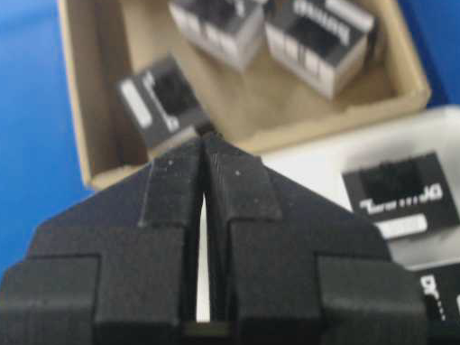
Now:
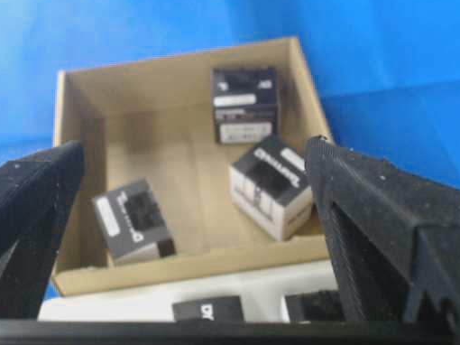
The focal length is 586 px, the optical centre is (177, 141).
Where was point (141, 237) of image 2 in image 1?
[175, 123]
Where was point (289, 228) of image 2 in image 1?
[340, 85]
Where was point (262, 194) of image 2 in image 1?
[306, 53]
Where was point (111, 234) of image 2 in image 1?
[142, 122]
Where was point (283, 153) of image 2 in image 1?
[329, 0]
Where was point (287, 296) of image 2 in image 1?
[344, 174]
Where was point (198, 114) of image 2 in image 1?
out of view
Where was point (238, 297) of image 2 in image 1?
[290, 180]
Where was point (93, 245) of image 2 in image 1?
[127, 127]
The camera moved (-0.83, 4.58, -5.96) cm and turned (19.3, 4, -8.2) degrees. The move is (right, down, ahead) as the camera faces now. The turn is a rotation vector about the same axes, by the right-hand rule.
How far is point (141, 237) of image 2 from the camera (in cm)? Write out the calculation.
In image 1: (175, 123)
Lens distortion: small
With the camera's turn undone = (175, 123) rotated by (-19.3, -4, 8.2) degrees = (121, 323)
Disparity in y = 323 - 237 = 86 px
Pixels from centre = 323 - 141 = 182 px
Depth = (focal length · move down - pixels from centre · move ahead) / disparity = (586 · 4.58 - 182 · (-5.96)) / 86 = (2683.88 - (-1084.72)) / 86 = 3768.6 / 86 = 43.8 cm
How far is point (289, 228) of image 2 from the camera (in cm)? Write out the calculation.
In image 1: (340, 85)
Lens distortion: small
With the camera's turn undone = (340, 85) rotated by (-19.3, -4, 8.2) degrees = (293, 306)
Disparity in y = 306 - 228 = 78 px
Pixels from centre = 306 - 141 = 165 px
Depth = (focal length · move down - pixels from centre · move ahead) / disparity = (586 · 4.58 - 165 · (-5.96)) / 78 = (2683.88 - (-983.4)) / 78 = 3667.28 / 78 = 47.0 cm
